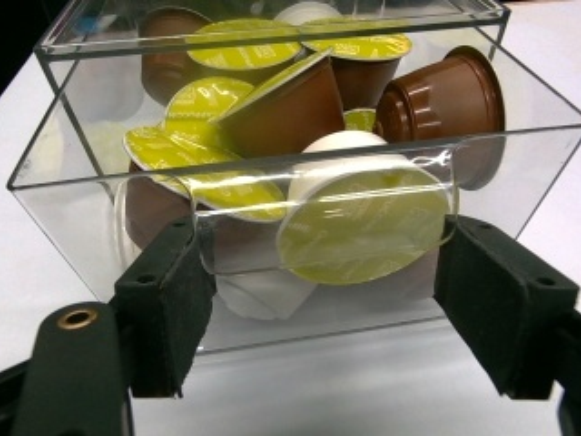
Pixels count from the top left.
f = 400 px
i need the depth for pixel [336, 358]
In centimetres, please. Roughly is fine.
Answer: 21 cm.
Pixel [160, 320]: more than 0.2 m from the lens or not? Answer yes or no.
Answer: No.
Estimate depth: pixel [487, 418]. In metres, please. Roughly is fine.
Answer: 0.20 m.
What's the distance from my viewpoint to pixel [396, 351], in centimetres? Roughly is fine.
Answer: 23 cm.
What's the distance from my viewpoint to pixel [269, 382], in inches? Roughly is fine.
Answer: 7 in.
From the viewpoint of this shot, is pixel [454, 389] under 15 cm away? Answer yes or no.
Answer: No.
